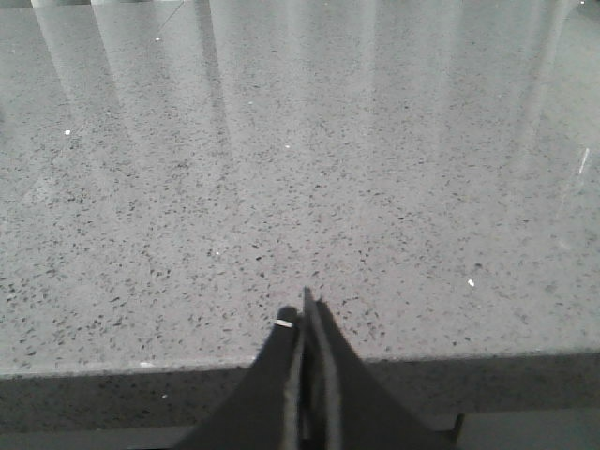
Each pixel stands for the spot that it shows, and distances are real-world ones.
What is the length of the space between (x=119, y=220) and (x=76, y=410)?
3.76 inches

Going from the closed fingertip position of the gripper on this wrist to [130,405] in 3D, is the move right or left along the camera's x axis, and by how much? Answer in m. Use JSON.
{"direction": "left", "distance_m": 0.065}

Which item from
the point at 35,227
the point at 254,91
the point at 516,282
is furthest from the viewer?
the point at 254,91

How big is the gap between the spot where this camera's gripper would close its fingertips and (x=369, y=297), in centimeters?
7.7

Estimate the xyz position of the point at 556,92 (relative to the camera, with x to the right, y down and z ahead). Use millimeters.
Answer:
(197, -92, 354)

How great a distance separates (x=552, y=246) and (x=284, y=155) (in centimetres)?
15.5

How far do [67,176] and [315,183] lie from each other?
0.484ft

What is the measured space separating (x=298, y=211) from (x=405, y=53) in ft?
0.90

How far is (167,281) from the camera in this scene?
20.1 centimetres

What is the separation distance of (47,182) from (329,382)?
0.819 ft

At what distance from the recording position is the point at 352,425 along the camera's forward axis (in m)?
0.07

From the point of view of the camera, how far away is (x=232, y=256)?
212 mm

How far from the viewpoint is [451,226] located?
0.23m

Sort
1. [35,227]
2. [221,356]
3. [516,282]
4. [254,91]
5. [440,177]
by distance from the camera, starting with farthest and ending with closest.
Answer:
[254,91] → [440,177] → [35,227] → [516,282] → [221,356]

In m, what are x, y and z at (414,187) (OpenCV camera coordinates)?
(0.065, -0.015, 0.254)

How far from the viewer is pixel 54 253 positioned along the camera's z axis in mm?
218

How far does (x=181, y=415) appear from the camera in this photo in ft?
0.57

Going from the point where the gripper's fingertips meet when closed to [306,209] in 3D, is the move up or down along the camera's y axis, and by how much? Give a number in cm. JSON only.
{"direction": "up", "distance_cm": 3.4}

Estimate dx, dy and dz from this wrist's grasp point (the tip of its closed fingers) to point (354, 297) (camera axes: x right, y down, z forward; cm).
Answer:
(2.1, 0.2, 7.3)

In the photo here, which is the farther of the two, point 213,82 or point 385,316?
point 213,82

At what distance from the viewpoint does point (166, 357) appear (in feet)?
0.55

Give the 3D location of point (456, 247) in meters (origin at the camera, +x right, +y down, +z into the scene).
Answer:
(0.073, 0.015, 0.212)

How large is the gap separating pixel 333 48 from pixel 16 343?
1.278ft

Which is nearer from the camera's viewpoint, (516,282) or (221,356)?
(221,356)

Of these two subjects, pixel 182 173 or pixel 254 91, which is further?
pixel 254 91

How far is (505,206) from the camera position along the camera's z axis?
9.29 inches

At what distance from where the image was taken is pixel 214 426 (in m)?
0.07
